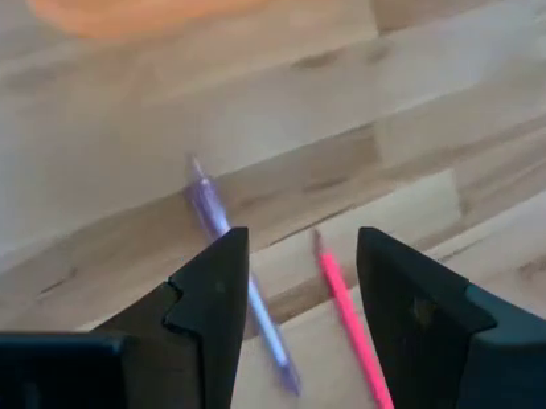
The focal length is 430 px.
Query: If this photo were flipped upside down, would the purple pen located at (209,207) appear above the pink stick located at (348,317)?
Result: no
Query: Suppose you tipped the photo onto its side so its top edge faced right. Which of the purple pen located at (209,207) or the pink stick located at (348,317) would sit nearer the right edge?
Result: the purple pen
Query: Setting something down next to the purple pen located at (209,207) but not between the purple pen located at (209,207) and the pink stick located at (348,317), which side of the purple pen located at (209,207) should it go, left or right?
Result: left
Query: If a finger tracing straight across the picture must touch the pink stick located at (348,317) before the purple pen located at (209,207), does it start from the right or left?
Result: right
